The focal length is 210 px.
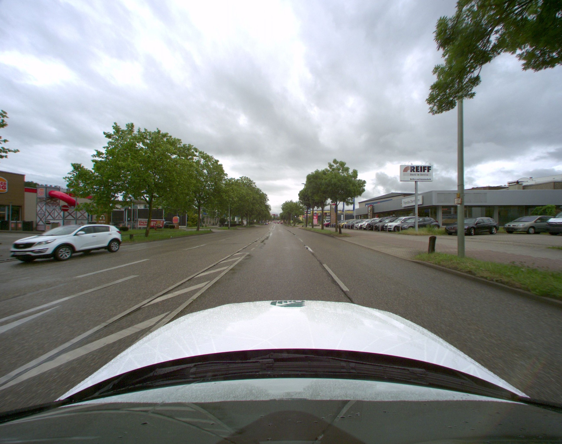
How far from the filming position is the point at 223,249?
39.3 feet

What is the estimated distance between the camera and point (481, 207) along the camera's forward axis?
85.2 feet

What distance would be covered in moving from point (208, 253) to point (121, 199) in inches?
673

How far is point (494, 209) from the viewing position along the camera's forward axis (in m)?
23.5

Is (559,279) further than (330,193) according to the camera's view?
No

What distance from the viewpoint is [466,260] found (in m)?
6.21

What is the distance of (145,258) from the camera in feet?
30.0

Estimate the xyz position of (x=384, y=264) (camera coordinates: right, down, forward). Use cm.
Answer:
(335, 145, 707)

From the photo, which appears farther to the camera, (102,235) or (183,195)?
(183,195)

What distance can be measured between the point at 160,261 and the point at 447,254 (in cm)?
1064

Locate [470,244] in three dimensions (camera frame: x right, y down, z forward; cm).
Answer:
(976, 121, 1104)

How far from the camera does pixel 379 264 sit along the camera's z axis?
7.16m

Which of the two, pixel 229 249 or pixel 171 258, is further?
pixel 229 249

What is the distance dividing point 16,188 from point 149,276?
1340 inches

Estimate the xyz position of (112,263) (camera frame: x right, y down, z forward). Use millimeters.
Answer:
(-6857, 1669, 8343)

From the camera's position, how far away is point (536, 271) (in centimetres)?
480

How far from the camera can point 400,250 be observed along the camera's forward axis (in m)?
9.83

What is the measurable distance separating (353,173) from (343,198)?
271cm

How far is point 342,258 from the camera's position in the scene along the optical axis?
8450mm

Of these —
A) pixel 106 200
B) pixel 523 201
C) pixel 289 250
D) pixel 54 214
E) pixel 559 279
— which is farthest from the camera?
pixel 54 214

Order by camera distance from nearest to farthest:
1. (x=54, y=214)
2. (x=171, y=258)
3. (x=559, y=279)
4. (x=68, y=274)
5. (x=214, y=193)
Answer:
1. (x=559, y=279)
2. (x=68, y=274)
3. (x=171, y=258)
4. (x=54, y=214)
5. (x=214, y=193)

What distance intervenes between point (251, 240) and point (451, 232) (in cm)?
1728

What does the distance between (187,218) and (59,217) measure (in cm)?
3095
